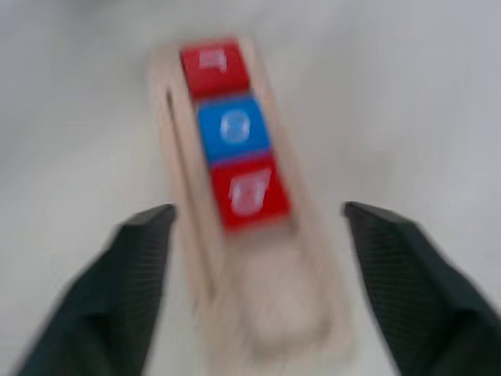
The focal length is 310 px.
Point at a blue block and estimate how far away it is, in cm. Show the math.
Position in the image: (233, 132)
Edge pixels: (201, 135), (263, 119)
Size in the image = √((263 - 201)² + (135 - 119)²) = 64 px
True size ≈ 2.9 cm
Depth = focal length · true size / size in the image = 310 · 2.9 / 64 = 14.0 cm
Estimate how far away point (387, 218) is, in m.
0.079
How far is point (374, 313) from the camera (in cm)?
8.2
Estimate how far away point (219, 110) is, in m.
0.138
